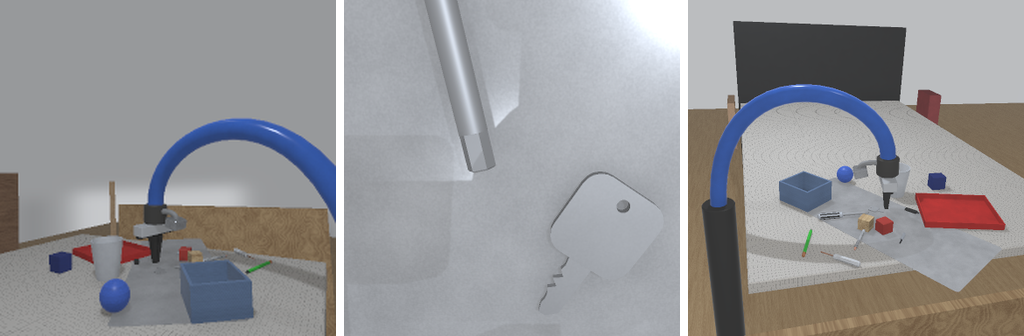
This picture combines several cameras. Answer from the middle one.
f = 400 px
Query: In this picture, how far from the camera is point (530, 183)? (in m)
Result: ~0.118 meters.
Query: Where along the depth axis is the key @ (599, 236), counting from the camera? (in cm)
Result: ~11.6 centimeters.
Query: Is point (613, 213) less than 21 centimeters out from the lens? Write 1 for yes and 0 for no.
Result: 1
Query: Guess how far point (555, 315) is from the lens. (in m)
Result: ~0.127 meters.
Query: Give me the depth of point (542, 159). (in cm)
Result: ~11.6 centimeters.
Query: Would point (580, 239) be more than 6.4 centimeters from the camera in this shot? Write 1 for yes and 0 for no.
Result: 1
